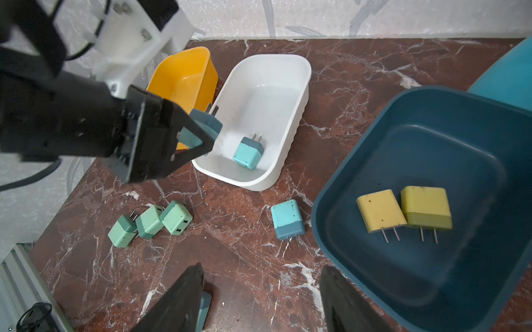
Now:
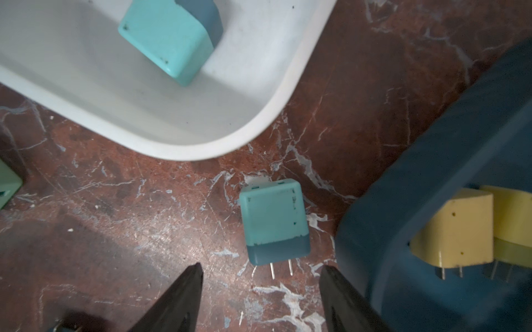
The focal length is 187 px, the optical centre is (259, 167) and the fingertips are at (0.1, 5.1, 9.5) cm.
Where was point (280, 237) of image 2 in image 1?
[288, 222]
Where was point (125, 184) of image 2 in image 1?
[227, 215]
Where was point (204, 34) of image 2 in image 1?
[258, 151]
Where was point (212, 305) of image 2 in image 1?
[263, 275]
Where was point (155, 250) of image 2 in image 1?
[237, 245]
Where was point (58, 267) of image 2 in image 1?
[198, 255]
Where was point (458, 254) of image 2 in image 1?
[380, 221]
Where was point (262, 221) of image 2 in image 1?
[280, 216]
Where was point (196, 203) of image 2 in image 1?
[255, 220]
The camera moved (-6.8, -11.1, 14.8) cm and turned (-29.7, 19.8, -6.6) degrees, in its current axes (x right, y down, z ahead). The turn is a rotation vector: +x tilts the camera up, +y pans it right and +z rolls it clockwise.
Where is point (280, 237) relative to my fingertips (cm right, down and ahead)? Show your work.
Same point in image 1: (288, 222)
Lens distortion: small
With the camera's turn undone = (288, 222) rotated by (29.7, -19.8, 6.6) degrees = (221, 121)
Disparity in y = 121 - 237 = -116 px
Pixels from centre = 121 - 167 = -46 px
Depth = (focal length * move down - pixels from centre * move ahead) / disparity = (187 * (-11.1) - (-46) * 14.8) / (-116) = (-2075.7 - (-680.8)) / (-116) = -1394.9 / (-116) = 12.0 cm
Right of the camera ≈ 1.3 cm
Down from the camera ≈ 4.2 cm
From the fingertips = (right, down, depth) - fingertips = (1.3, 4.2, 12.0) - (0.1, 5.1, 9.5) = (1.2, -0.9, 2.5) cm
Would closing now pinch that exact spot? no
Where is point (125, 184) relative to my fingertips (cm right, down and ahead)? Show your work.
Same point in image 1: (227, 215)
Lens distortion: small, but non-square pixels can throw off triangulation
Estimated depth ≈ 13.8 cm
Right of the camera = (x - centre x) * depth / focal length = (125 - 259) * 13.8 / 187 = -9.9 cm
Down from the camera = (y - centre y) * depth / focal length = (184 - 167) * 13.8 / 187 = 1.3 cm
From the fingertips = (right, down, depth) - fingertips = (-9.9, 1.3, 13.8) - (0.1, 5.1, 9.5) = (-10.0, -3.8, 4.3) cm
Would closing now pinch that exact spot? no
